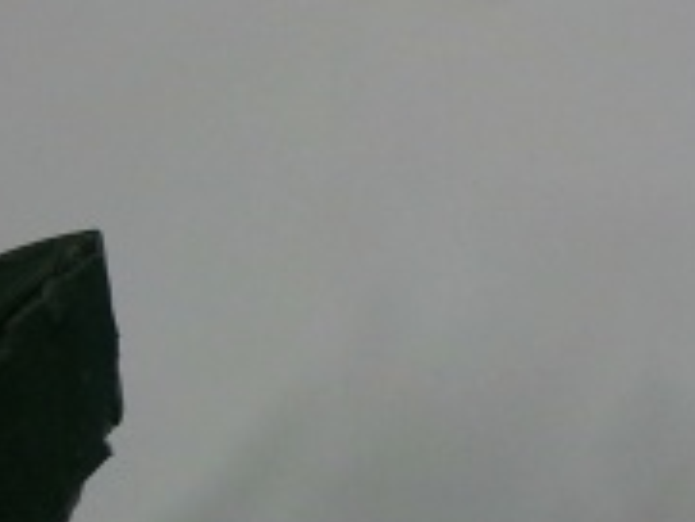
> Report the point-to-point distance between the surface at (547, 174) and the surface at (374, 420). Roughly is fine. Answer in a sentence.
The surface at (374, 420) lies at a distance from the surface at (547, 174) of about 107 mm.
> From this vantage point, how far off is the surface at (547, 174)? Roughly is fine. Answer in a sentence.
The depth of the surface at (547, 174) is 280 mm.
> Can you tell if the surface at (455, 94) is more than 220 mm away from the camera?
Yes.
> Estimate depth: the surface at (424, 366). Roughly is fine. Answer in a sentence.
The range from the camera to the surface at (424, 366) is 240 mm.
